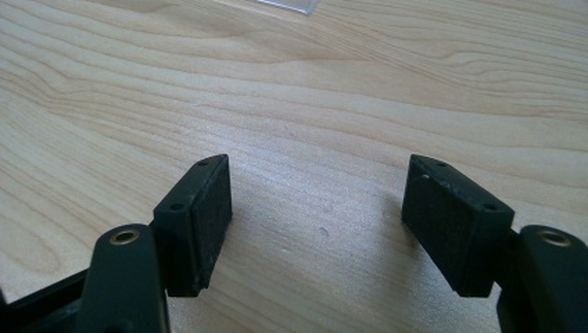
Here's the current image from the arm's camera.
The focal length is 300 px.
1. What's nearer the camera in this picture, the spot at (314, 85) or the spot at (88, 239)? Format: JSON
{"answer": "spot at (88, 239)"}
2. What's nearer the camera in this picture, the spot at (511, 279) or the spot at (24, 58)? Format: JSON
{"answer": "spot at (511, 279)"}
3. What's nearer the camera in this picture, the spot at (455, 124) or the spot at (124, 38)? Format: JSON
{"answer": "spot at (455, 124)"}
4. Could you estimate how far the spot at (144, 183) is from the camera? Answer in cm. Format: JSON
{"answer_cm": 11.8}
